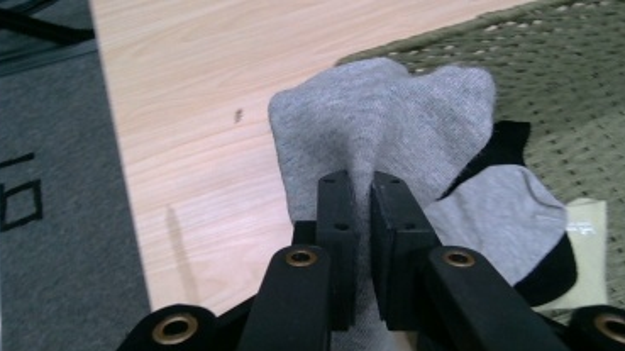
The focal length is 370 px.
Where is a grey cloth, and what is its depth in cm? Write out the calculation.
Pixel: (498, 217)
Opposite edges: (462, 183), (540, 261)
Apparent span = √((540 − 462)² + (261 − 183)²) = 110 px
True span ≈ 7.5 cm
Depth = focal length × true span ÷ apparent span = 370 × 7.5 ÷ 110 = 25.2 cm
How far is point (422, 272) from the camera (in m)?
0.080
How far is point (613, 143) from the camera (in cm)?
32.1
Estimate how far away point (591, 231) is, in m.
0.277
